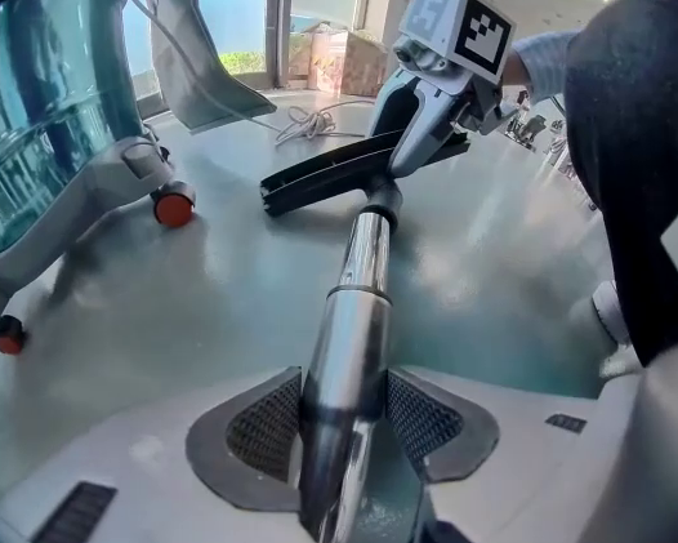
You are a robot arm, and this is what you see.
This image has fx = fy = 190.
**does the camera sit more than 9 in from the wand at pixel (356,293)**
nope

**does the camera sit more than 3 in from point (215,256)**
yep

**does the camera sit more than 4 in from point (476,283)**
yep

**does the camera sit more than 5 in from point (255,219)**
yep

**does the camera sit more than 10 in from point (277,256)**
nope

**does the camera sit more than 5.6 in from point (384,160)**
yep

